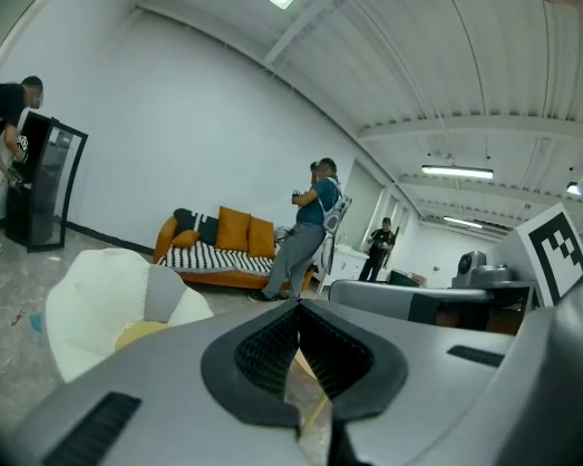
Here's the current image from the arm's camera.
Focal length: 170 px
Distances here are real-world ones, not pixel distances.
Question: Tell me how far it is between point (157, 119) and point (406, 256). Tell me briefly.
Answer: Straight line: 6.88 m.

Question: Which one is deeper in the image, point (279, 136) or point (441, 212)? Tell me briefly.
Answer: Point (441, 212) is the more distant one.

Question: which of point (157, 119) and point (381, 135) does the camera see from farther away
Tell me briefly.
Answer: Point (381, 135) lies farther out.

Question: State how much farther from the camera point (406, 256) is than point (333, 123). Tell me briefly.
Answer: Point (406, 256) is 2.65 m farther back.

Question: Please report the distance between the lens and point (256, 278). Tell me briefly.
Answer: Roughly 1.67 m.

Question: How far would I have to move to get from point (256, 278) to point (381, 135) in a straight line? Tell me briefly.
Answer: 2.66 m

